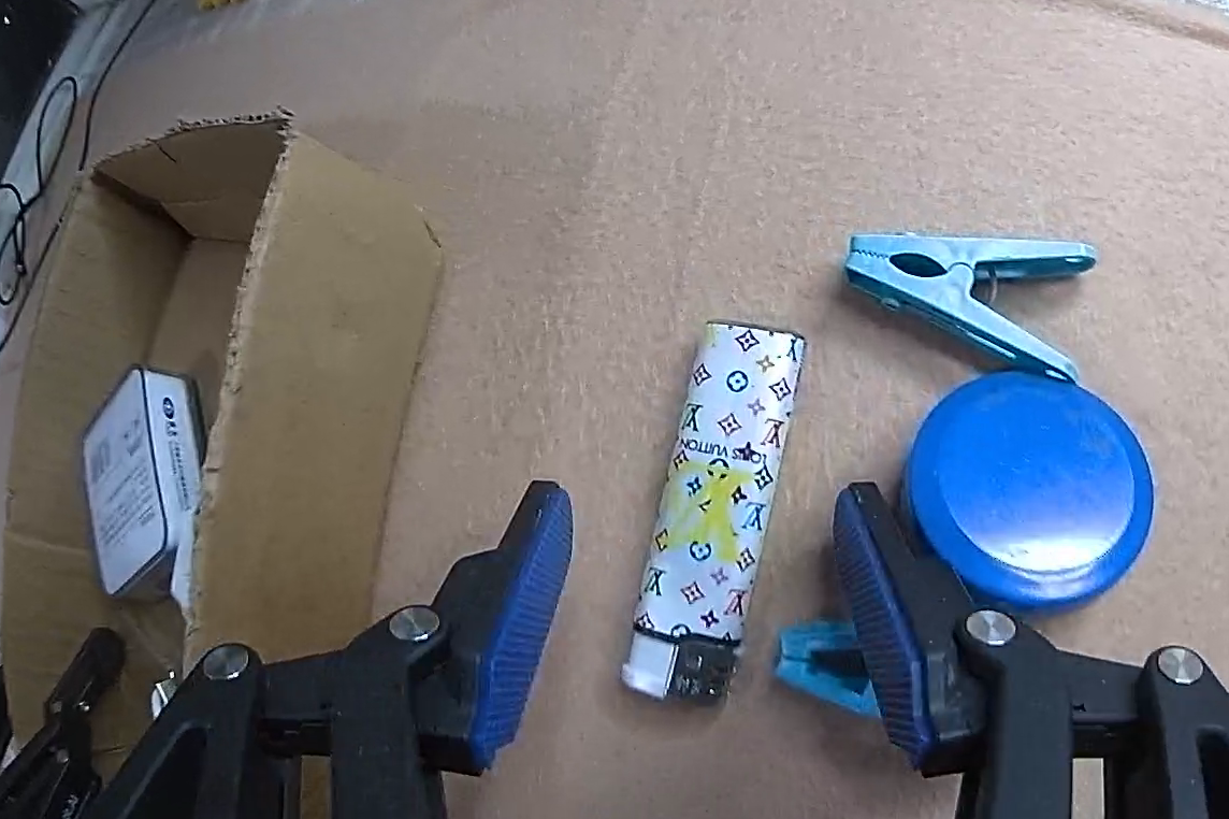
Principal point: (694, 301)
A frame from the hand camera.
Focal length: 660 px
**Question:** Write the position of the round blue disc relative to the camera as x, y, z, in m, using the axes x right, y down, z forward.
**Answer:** [0.058, 0.027, 0.105]

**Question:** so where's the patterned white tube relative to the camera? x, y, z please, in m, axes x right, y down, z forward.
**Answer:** [0.001, 0.044, 0.128]

